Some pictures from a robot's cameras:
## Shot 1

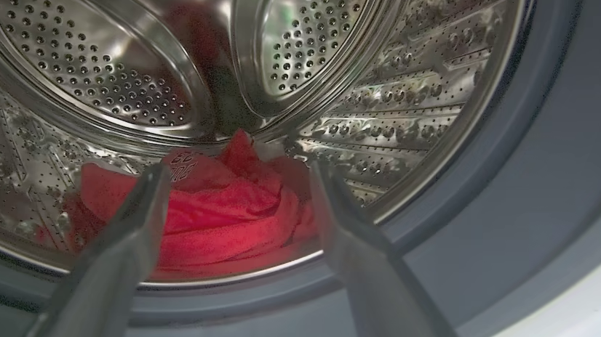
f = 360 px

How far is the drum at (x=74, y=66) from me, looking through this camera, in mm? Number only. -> 421
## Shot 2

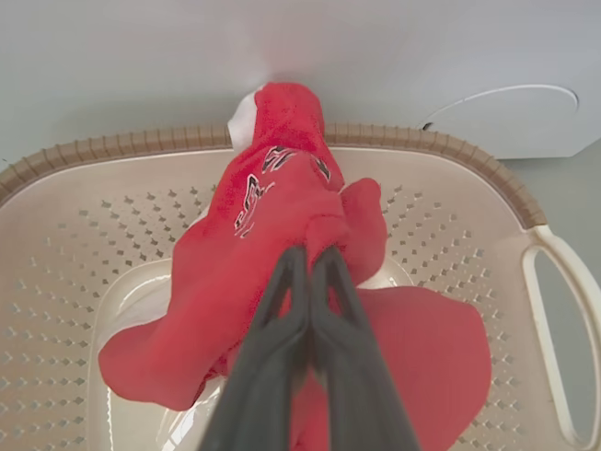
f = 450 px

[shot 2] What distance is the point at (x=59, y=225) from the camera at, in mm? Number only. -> 263
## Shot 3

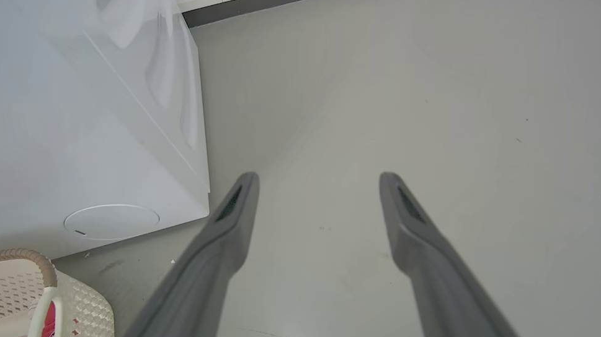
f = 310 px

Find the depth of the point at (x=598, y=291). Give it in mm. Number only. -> 382
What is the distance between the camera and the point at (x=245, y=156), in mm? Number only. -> 575
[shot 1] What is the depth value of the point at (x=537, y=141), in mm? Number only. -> 168
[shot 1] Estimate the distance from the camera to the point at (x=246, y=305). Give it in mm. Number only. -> 248
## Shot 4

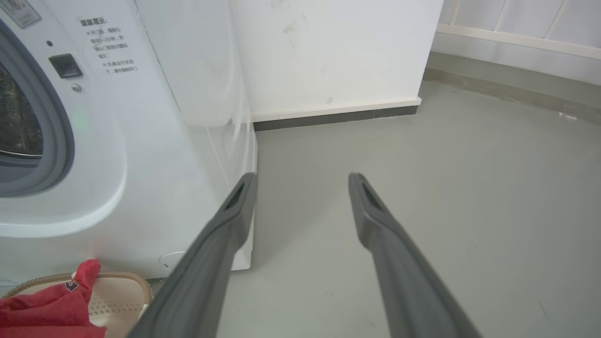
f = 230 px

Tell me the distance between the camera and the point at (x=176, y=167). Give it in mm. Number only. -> 295
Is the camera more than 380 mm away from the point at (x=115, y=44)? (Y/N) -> N
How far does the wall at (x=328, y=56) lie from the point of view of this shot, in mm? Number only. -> 791
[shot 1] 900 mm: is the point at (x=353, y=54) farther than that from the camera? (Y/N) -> N
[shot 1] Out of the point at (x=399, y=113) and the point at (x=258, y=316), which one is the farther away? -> point at (x=399, y=113)
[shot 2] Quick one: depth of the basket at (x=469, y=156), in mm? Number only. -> 238
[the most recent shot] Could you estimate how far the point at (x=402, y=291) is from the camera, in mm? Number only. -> 64
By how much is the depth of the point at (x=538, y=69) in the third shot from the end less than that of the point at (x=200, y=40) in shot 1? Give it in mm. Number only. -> 180
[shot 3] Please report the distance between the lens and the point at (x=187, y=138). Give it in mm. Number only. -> 483
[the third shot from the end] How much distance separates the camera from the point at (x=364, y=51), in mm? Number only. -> 229
